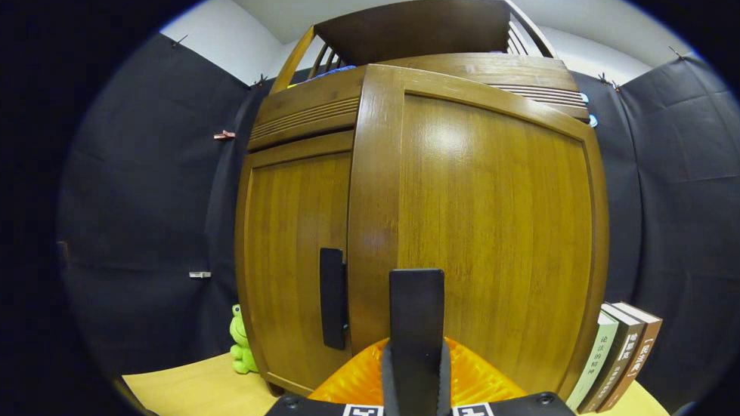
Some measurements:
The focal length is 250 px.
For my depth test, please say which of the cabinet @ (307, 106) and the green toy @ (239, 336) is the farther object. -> the green toy
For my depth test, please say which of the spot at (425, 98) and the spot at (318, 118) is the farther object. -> the spot at (318, 118)
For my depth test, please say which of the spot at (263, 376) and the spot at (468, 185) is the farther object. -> the spot at (263, 376)
